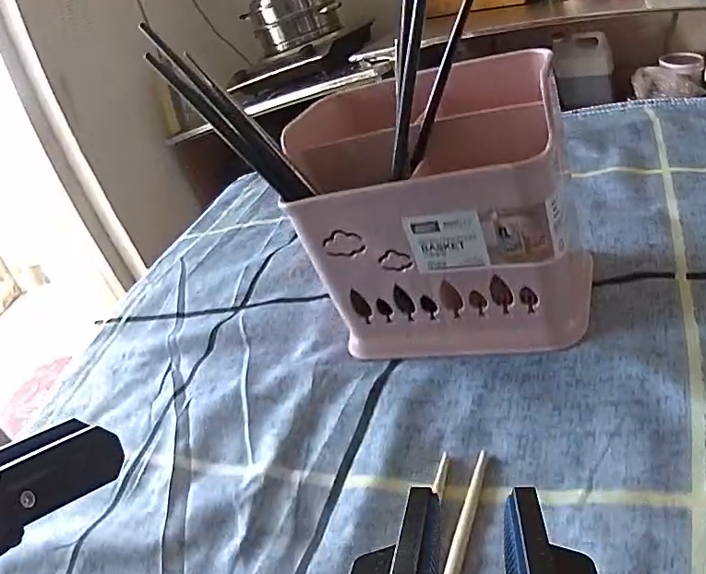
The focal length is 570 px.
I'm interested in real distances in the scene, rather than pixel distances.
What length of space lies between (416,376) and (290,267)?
196 millimetres

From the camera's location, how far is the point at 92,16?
1359 mm

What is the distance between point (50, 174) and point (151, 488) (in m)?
1.381

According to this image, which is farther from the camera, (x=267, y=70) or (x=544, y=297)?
(x=267, y=70)

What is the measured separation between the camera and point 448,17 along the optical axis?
4.846 ft

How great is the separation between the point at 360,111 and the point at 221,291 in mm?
224

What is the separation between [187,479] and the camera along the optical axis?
1.034 feet

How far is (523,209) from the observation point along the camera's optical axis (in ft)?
0.827

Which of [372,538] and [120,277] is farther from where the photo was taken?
[120,277]

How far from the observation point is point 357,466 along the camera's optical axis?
0.898 ft

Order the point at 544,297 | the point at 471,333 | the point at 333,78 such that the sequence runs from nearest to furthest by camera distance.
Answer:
1. the point at 544,297
2. the point at 471,333
3. the point at 333,78

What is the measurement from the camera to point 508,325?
29.7cm

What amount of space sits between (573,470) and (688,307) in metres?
0.121

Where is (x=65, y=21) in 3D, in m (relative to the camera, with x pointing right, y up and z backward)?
(-0.815, 0.735, -1.291)

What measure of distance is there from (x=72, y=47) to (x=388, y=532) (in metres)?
1.558

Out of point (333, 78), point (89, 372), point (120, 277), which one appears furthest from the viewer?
point (120, 277)

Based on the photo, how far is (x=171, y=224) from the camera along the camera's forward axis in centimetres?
165.6

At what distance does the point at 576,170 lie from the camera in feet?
1.488

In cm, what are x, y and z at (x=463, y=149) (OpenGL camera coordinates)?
(5.6, 7.3, -29.1)

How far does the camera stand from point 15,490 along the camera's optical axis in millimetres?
136

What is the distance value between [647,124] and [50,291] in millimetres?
3660

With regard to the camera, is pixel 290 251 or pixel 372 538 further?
pixel 290 251

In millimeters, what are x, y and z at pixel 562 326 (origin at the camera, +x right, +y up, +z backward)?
(110, -20, -286)
